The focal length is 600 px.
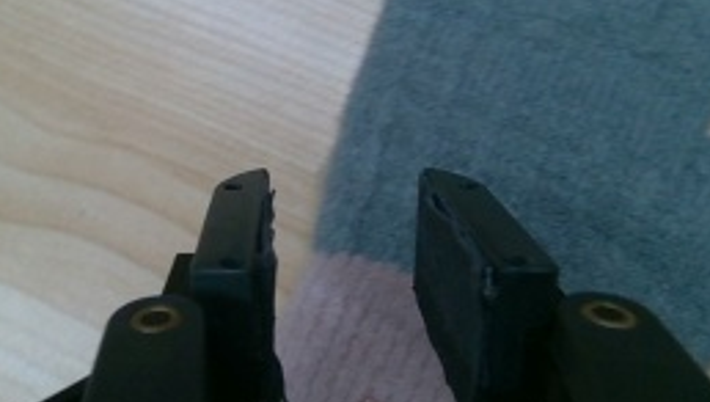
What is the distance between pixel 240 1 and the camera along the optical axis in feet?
0.536

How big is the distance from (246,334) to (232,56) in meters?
0.106

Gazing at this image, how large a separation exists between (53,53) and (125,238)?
59 mm

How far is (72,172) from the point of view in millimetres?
156

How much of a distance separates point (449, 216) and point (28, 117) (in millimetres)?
129

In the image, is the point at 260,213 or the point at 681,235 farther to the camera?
the point at 681,235

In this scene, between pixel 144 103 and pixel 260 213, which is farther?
pixel 144 103

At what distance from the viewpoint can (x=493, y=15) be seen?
0.520ft

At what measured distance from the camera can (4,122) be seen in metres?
0.158

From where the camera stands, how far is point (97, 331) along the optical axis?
148mm

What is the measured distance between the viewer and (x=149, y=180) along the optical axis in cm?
15.5

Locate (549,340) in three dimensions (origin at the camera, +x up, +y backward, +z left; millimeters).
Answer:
(-16, -72, -22)

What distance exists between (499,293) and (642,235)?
0.298 ft

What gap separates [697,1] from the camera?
0.158 meters

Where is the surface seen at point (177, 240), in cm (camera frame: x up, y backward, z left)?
(-1.0, -15.2, 4.6)

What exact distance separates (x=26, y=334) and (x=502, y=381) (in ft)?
0.417

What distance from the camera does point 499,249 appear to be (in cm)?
7.6

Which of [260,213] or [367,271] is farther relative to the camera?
[367,271]

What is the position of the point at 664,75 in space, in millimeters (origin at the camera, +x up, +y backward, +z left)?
(31, -155, -76)

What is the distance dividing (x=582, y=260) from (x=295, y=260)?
68 mm

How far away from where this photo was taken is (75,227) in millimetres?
153
